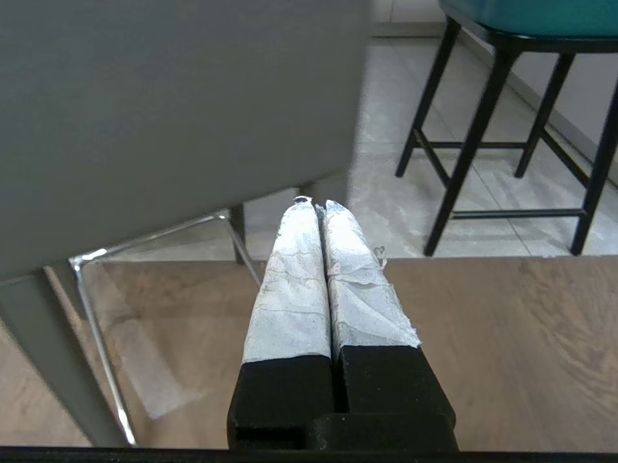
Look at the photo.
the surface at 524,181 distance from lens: 1428 millimeters
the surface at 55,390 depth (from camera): 438 millimeters
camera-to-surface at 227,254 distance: 1109 millimeters
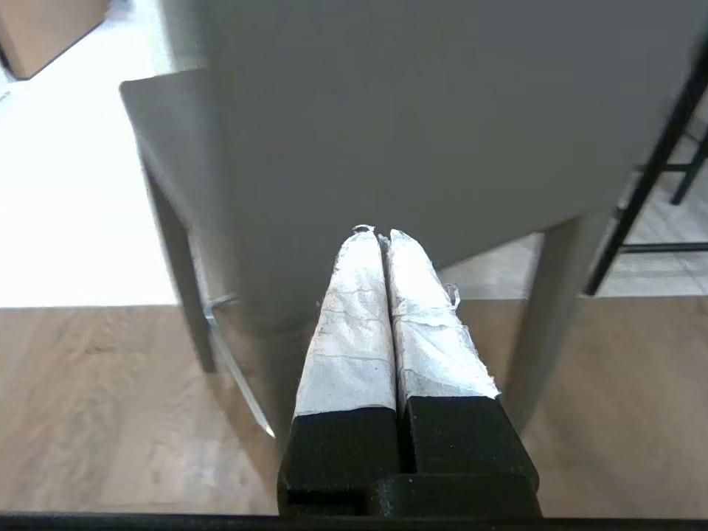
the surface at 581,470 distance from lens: 821 millimeters
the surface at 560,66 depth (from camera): 305 millimeters
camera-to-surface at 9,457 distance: 814 millimeters
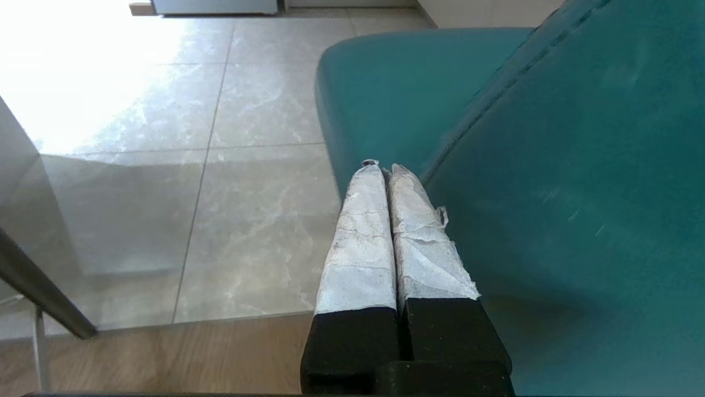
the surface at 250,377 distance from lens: 753 millimeters
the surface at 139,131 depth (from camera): 1274 millimeters
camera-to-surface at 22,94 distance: 1384 millimeters
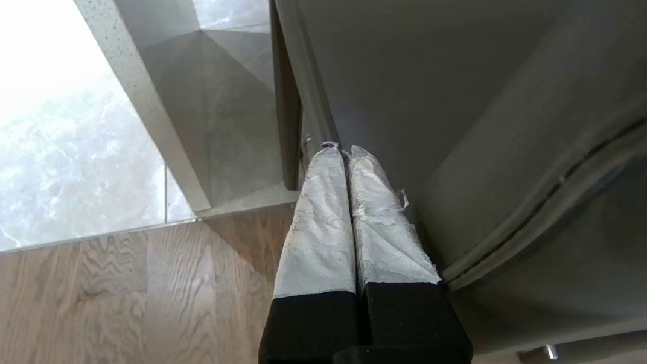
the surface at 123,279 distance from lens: 764 millimeters
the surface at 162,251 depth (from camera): 794 millimeters
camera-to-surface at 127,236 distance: 807 millimeters
